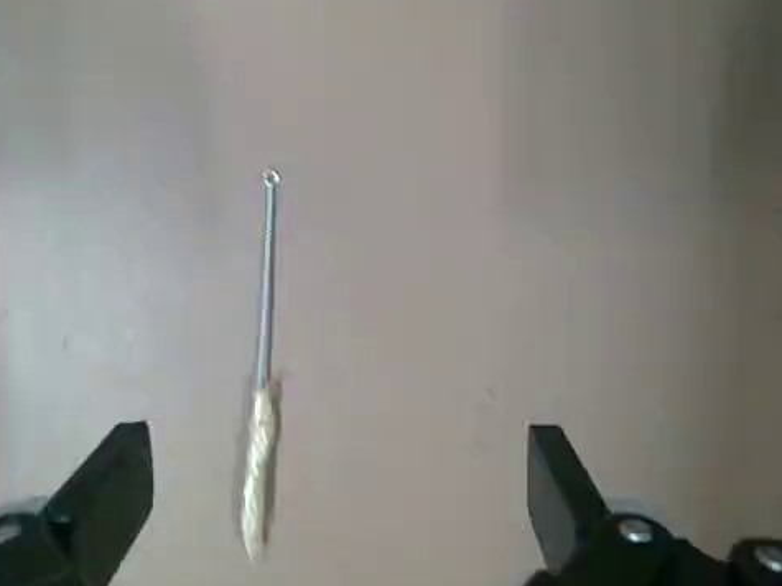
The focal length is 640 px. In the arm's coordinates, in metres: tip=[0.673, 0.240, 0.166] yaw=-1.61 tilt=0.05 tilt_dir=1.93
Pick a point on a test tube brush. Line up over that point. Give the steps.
Test tube brush: at (260, 369)
Where the gripper would land: (378, 274)
Gap right in the image ≈ -0.060 m
Gap up in the image ≈ -0.049 m
Image right, in the arm's axes = (cos(yaw), sin(yaw)) = (cos(-1.61), sin(-1.61)) = (-0.039, -0.999)
Image up, in the arm's axes = (-sin(yaw), cos(yaw)) = (0.999, -0.039)
Move = gap right × image right + gap up × image up = -0.060 × (-0.039, -0.999) + (-0.049) × (0.999, -0.039) = (-0.047, 0.062) m
Target = tip + move = (0.673, 0.240) + (-0.047, 0.062) = (0.626, 0.302) m
Length of the move = √((-0.047)² + 0.062²) = 0.078 m
Lined up already (within 0.02 m)? 0.078 ≥ 0.02, so no
